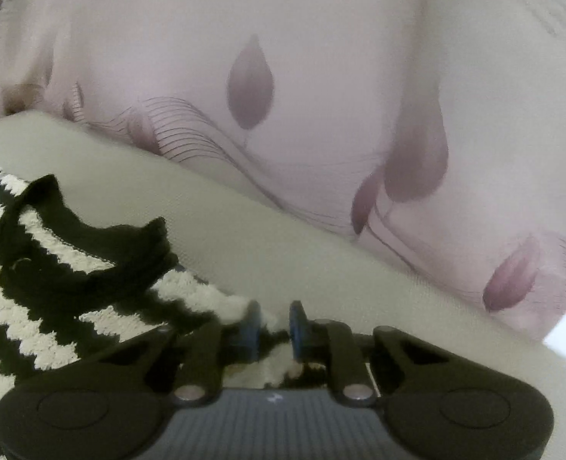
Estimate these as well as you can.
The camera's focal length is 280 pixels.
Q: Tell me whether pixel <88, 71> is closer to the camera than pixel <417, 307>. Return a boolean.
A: False
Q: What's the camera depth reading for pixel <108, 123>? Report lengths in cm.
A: Close to 33.1 centimetres.
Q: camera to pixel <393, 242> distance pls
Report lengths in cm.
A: Roughly 23.4 centimetres.
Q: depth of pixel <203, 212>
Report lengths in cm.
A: 24.8 centimetres from the camera.
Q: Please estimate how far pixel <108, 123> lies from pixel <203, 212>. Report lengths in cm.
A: Around 23.7 centimetres.
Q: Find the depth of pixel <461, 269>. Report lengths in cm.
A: Looks like 21.3 centimetres.
